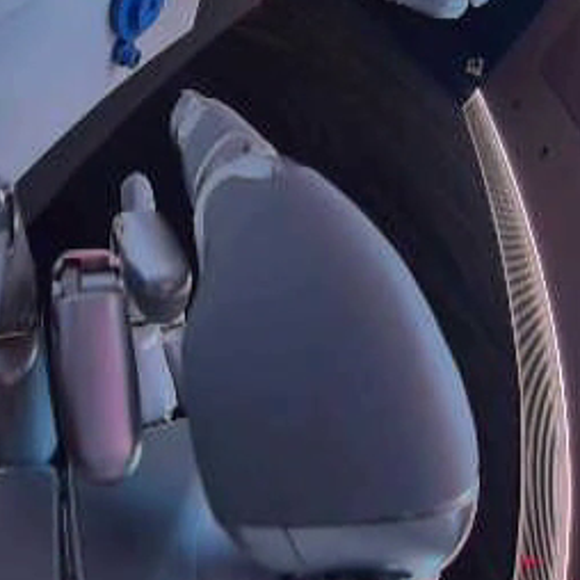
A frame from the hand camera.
### What's the 3D distance the spot at column 30, row 55 to the spot at column 101, row 17?
2.7 inches.

### What depth would a depth sensor at the camera report for the spot at column 35, row 160?
6.6 inches.

### Distance from camera: which is greater, the spot at column 14, row 160 or the spot at column 30, row 55?
The spot at column 14, row 160.

### Depth estimate for the spot at column 21, row 110, please.
5.0 inches.

### How far into the scene is the spot at column 101, row 17, counting from the camera?
6.0 inches.

### Distance of the spot at column 26, row 167 from camera < 10 inches?
Yes.

### What's the range from the camera to the spot at column 74, row 115?
7.3 inches.

